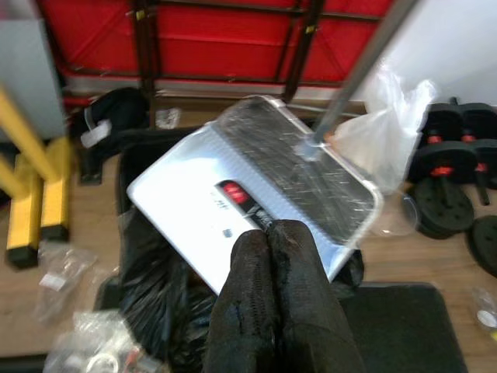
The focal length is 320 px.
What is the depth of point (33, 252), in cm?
76.0
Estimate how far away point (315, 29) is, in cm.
73.2
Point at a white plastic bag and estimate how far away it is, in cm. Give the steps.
Position in the image: (378, 140)
Edge pixels: (363, 169), (399, 78)
Span in the image = sqrt((399 - 363)^2 + (169 - 78)^2) = 98 px
Real span: about 28.5 cm
Distance from the camera = focal length * real span / span in the image = 320 * 28.5 / 98 = 93.1 cm
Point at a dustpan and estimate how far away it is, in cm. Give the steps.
Position in the image: (254, 167)
Edge pixels: (271, 97), (363, 235)
Span in the image = sqrt((363 - 271)^2 + (235 - 97)^2) = 166 px
Real span: about 20.6 cm
Distance from the camera = focal length * real span / span in the image = 320 * 20.6 / 166 = 39.7 cm
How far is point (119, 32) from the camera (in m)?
0.75
